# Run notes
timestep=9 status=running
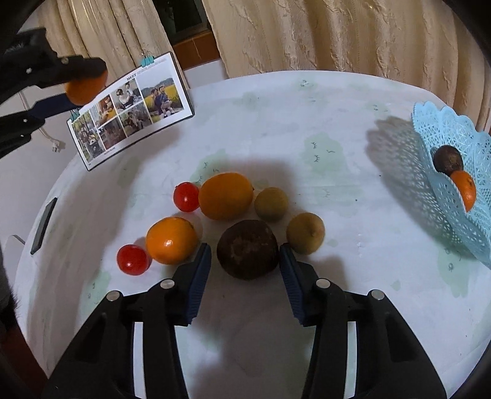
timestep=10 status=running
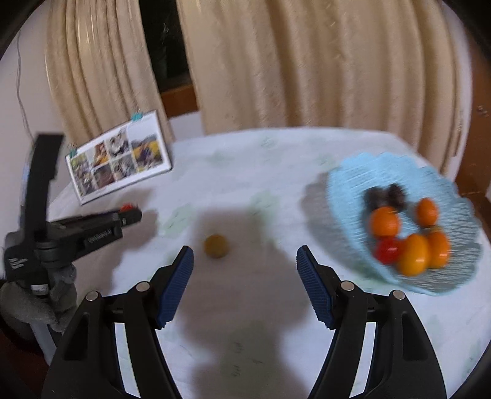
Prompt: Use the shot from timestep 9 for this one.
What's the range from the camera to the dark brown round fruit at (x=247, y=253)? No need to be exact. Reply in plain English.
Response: By my estimate, the dark brown round fruit at (x=247, y=253) is 11cm from the camera.

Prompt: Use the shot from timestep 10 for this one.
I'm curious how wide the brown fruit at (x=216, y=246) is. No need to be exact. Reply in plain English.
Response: In reality, the brown fruit at (x=216, y=246) is 3cm wide.

